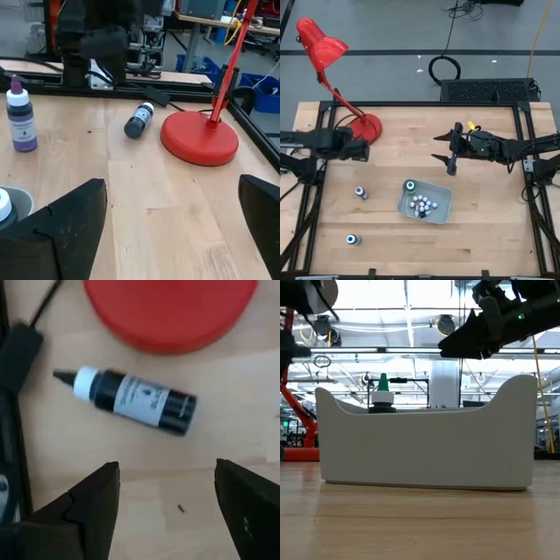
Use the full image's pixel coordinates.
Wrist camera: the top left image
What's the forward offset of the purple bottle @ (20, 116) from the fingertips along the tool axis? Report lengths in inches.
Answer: Something like 9.6 inches.
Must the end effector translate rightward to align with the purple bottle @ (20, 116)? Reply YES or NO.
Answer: NO
